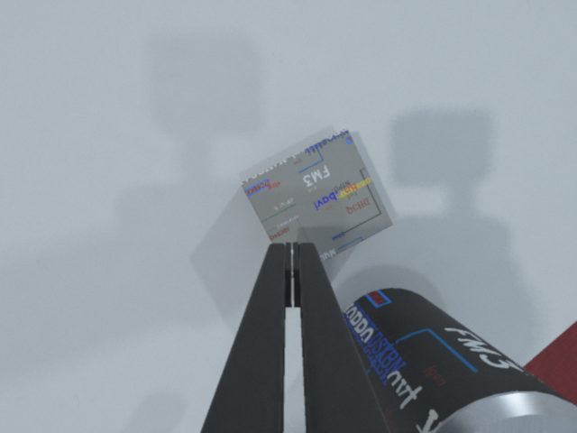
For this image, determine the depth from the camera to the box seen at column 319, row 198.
0.169 meters, roughly.
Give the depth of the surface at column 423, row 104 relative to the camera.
Roughly 0.197 meters.
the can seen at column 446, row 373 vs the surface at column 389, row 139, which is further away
I think the surface at column 389, row 139.
